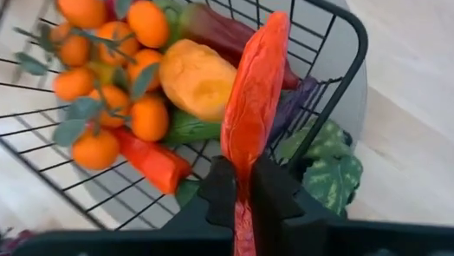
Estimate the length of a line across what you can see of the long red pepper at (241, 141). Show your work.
Actual size: about 1.6 cm
Opposite edges: (221, 139), (265, 145)
Apparent size = sqrt((265 - 221)^2 + (145 - 139)^2) = 44 px
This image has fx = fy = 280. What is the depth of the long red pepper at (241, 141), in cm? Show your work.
Distance = focal length * actual size / apparent size = 280 * 1.6 / 44 = 10.2 cm
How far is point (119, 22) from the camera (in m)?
0.269
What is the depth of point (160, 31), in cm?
25.8
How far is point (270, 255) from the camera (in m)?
0.071
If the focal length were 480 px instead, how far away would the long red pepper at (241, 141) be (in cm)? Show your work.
Distance = focal length * actual size / apparent size = 480 * 1.6 / 44 = 17.5 cm
